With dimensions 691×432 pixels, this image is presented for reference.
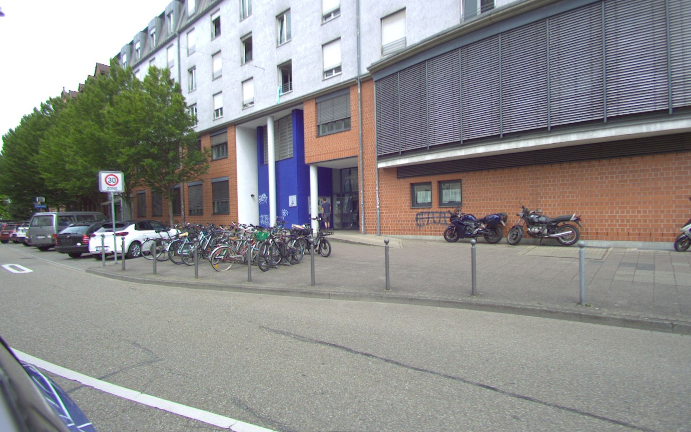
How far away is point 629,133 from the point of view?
9.78 metres

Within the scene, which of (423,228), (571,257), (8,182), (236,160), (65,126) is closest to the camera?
(571,257)

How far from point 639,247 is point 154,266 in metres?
13.8

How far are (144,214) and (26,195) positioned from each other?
1777cm

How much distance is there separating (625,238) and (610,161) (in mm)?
2234

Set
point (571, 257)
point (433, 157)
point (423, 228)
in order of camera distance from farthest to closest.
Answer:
point (423, 228)
point (433, 157)
point (571, 257)

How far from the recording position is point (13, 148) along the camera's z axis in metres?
35.2

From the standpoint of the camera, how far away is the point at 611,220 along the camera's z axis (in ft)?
34.7

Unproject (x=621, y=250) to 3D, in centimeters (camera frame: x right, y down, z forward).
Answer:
(752, 93, 961)

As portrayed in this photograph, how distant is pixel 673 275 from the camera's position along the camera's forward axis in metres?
6.65

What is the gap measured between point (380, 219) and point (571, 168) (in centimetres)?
742

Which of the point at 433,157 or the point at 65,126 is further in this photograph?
the point at 65,126

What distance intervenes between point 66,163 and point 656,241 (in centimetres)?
3665

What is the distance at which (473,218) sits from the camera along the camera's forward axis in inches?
495

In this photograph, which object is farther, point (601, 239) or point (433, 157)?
point (433, 157)

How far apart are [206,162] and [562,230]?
20377mm

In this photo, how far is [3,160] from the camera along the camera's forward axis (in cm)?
3672

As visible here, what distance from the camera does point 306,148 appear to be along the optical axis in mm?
19104

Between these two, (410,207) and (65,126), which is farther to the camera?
(65,126)

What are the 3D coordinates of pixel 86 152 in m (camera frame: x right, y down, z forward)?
(-17.81, -4.26, 25.27)

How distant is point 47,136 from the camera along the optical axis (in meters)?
35.7

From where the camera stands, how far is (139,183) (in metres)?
26.2

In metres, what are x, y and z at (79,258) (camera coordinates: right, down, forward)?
(-10.62, 1.73, 14.65)
